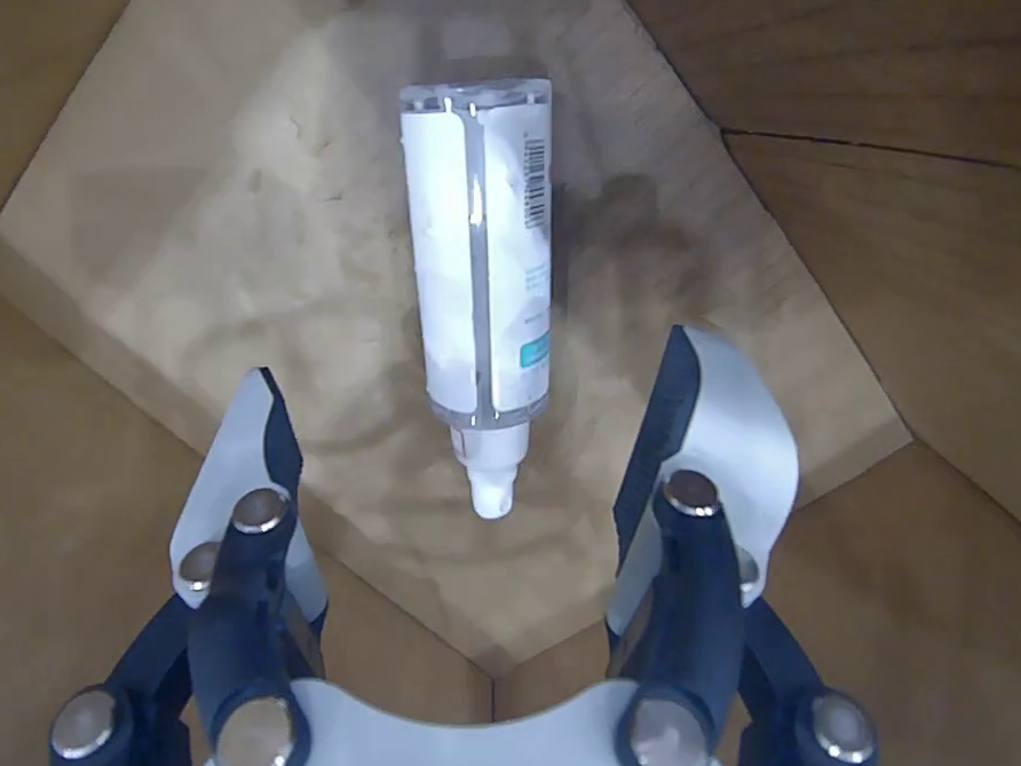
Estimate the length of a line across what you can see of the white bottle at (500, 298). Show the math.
Physical size ≈ 3.8 cm
Edges: (419, 298), (549, 298)
Size in pixels = 549 - 419 = 130 px
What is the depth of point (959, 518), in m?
0.19
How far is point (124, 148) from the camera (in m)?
0.18
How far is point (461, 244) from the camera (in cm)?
14.9
